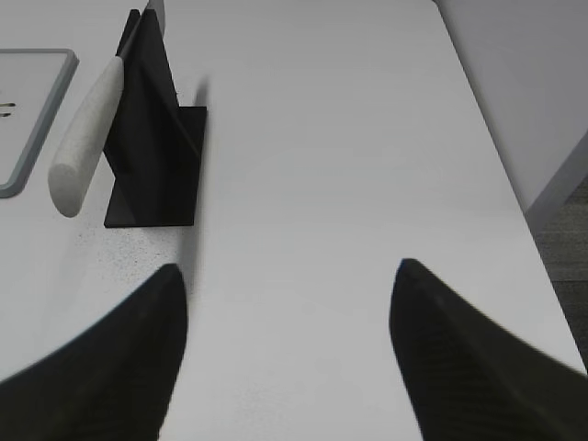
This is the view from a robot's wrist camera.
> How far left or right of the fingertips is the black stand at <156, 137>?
0.113 meters to the left
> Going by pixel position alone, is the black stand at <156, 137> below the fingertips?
no
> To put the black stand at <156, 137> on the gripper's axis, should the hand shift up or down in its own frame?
down
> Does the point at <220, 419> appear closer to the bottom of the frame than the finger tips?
yes
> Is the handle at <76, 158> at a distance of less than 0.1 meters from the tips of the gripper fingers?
no
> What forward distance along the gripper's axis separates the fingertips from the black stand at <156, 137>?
roughly 0.288 meters
